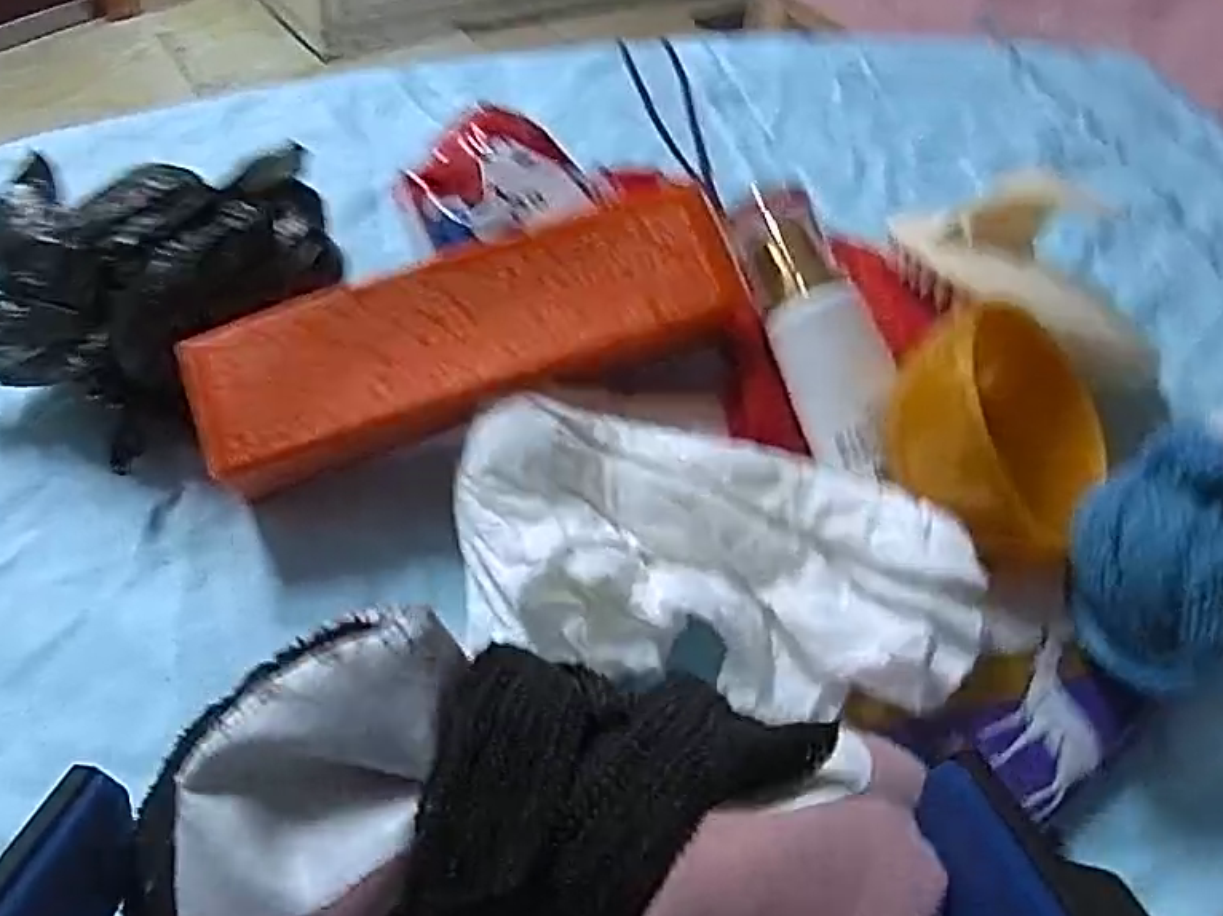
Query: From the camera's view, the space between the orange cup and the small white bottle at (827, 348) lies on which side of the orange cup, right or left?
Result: Left.
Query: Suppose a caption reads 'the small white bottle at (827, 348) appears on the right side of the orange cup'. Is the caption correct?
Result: No.
